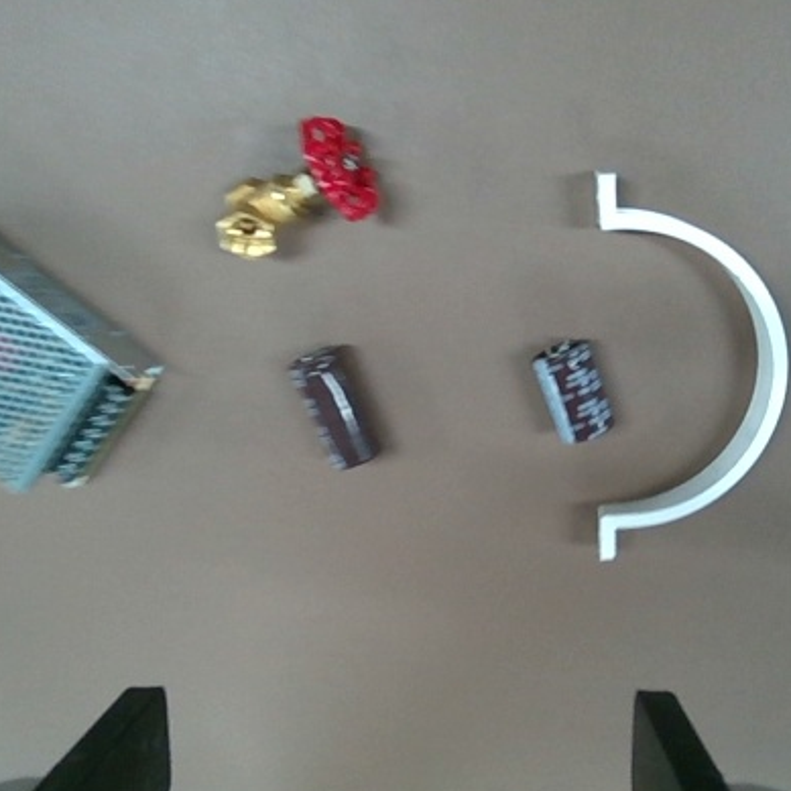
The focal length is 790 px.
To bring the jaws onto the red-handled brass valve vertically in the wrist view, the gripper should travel 6.3 inches up.
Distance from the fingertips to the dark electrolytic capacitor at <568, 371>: 10.1 inches.
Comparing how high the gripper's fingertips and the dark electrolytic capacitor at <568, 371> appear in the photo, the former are lower.
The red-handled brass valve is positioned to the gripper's left.
